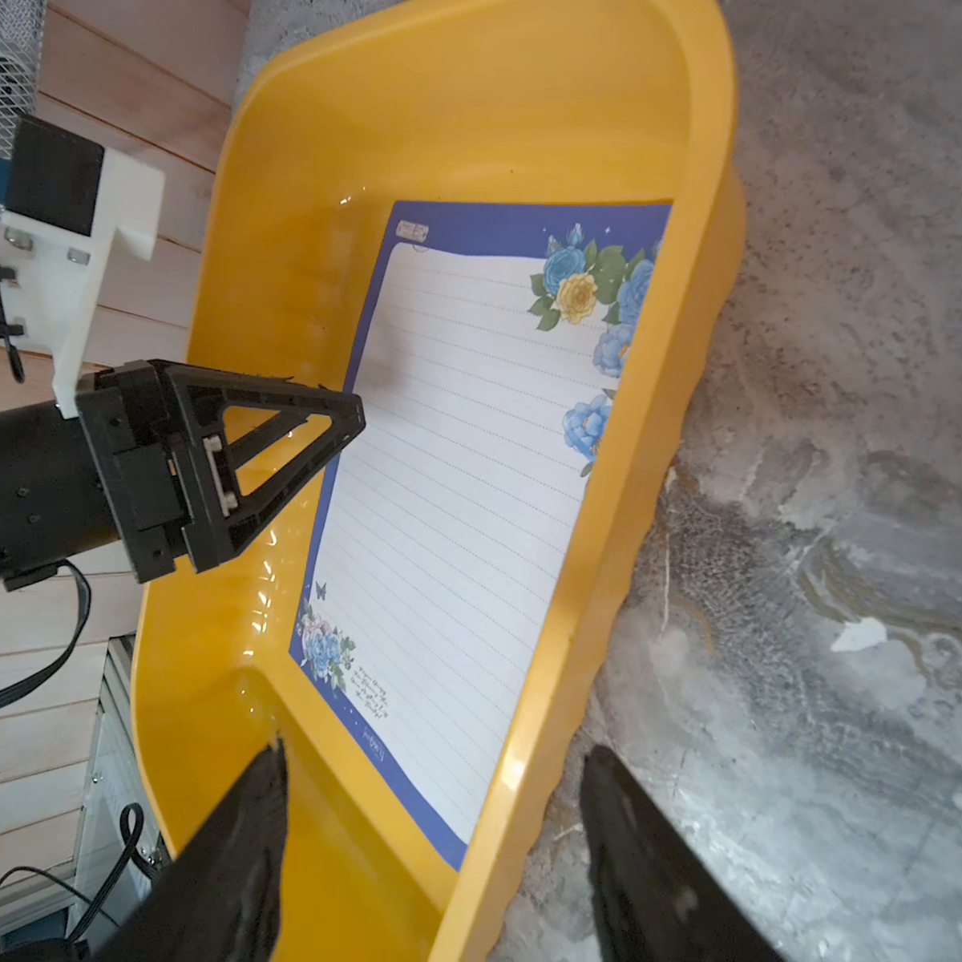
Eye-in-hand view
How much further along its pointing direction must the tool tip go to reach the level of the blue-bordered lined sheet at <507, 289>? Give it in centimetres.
16.9 centimetres
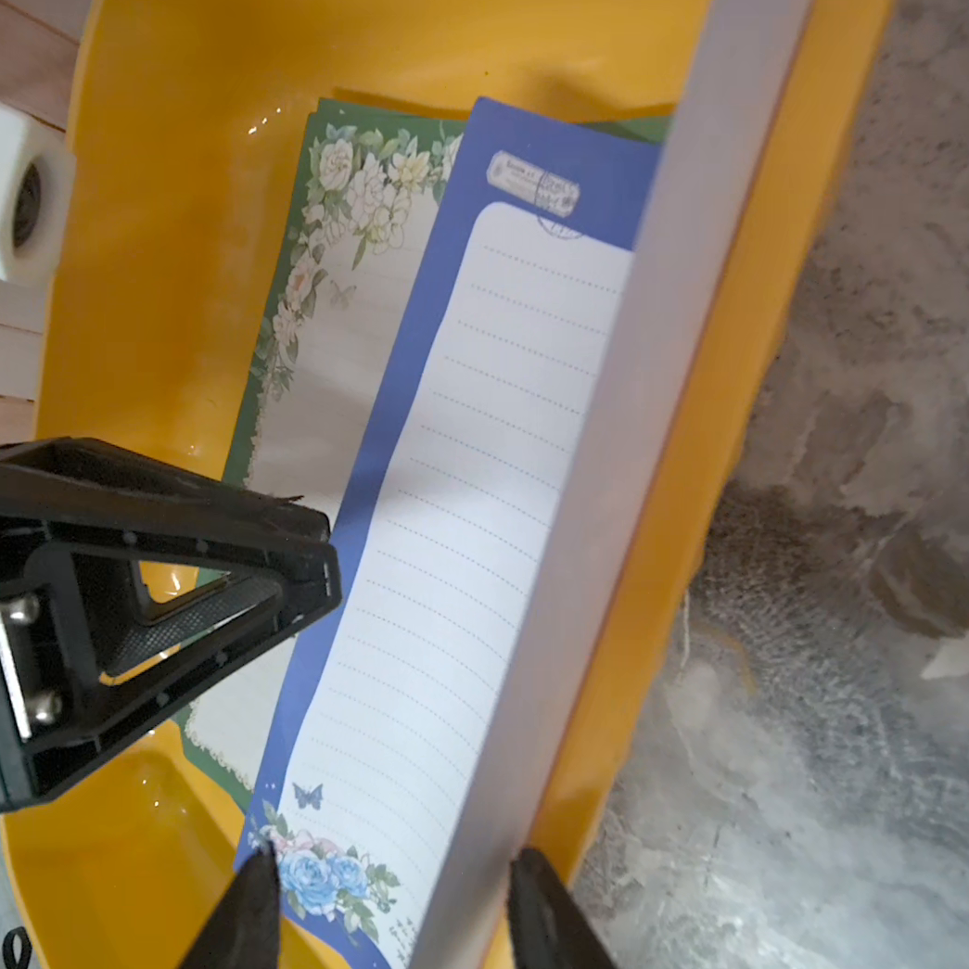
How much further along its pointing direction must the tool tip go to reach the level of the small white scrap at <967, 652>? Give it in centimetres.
3.4 centimetres
